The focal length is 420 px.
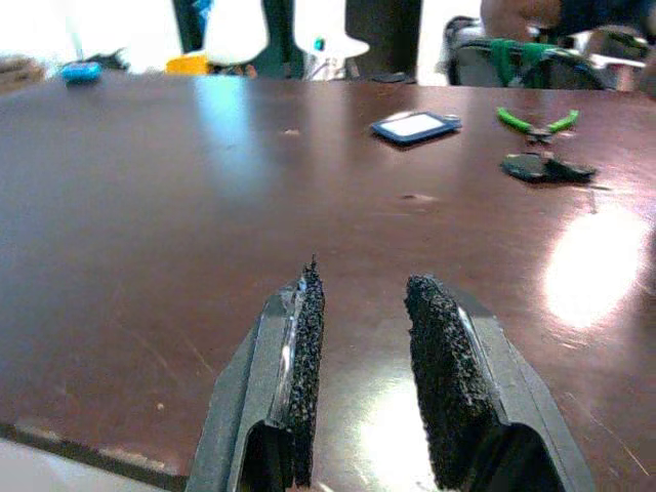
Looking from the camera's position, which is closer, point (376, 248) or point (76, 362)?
point (76, 362)

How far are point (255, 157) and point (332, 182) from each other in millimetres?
114

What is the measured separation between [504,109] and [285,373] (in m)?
0.606

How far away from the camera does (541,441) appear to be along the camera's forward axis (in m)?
0.064

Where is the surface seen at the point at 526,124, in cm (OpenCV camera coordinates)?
(23.8, -15.0, 51.0)

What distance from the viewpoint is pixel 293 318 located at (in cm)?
8.6

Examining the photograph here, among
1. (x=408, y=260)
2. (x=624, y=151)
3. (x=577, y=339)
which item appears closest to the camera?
(x=577, y=339)

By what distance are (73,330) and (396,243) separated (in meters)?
0.225

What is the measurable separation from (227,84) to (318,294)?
76.9 cm

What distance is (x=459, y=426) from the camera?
0.235ft

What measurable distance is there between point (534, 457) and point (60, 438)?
21.5 cm

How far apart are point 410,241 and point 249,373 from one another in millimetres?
258

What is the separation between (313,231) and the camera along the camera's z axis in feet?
1.103

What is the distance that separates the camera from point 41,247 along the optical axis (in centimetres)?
33.3

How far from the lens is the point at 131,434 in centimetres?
19.4

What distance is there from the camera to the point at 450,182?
401mm

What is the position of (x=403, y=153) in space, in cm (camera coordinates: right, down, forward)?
(7.9, -10.4, 46.7)

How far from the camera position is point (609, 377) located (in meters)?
0.209

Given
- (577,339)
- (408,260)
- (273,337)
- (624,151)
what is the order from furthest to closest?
(624,151)
(408,260)
(577,339)
(273,337)

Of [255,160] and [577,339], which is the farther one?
[255,160]

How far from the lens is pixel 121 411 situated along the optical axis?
0.669ft

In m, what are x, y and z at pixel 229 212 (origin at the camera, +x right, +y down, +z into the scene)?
(-0.093, -0.029, 0.368)

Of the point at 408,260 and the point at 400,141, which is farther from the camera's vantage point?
the point at 400,141
